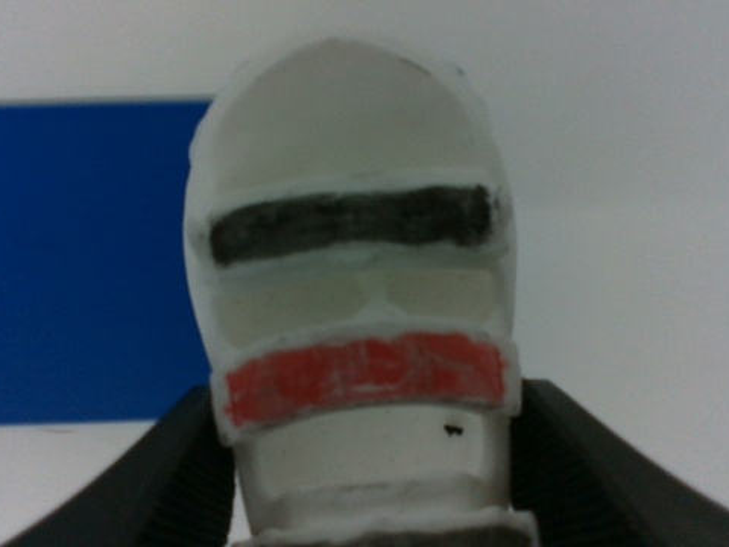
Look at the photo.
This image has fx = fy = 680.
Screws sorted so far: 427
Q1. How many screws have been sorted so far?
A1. 427 screws

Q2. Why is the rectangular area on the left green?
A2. It isn't green; it is blue.

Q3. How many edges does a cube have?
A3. 12 edges

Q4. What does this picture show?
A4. A pale, rounded piece with raised bands coloured black and red sticks up in front of a whitish surface with a blue rectangular area on the left.

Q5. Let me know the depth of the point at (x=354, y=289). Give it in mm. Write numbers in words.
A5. Ninety-seven millimetres

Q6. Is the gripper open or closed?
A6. Can't tell from this view

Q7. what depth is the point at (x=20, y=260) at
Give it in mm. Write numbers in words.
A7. One hundred ninety-one millimetres

